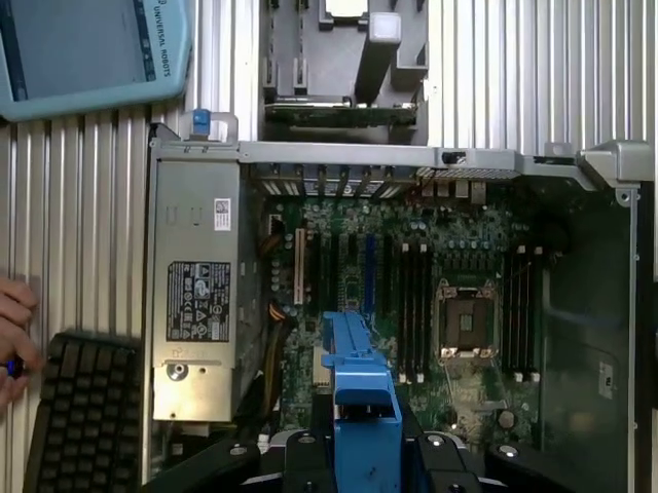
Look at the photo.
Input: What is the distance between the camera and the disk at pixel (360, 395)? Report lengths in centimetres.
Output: about 11.2 centimetres
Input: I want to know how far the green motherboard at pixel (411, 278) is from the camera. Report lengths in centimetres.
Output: about 47.3 centimetres
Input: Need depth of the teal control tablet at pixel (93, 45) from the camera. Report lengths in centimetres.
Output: about 45.8 centimetres
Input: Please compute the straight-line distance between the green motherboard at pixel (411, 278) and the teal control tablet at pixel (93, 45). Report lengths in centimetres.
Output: about 45.4 centimetres
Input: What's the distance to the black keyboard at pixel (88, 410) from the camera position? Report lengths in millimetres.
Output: about 452 millimetres
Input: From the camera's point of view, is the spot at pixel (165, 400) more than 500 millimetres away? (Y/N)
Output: N
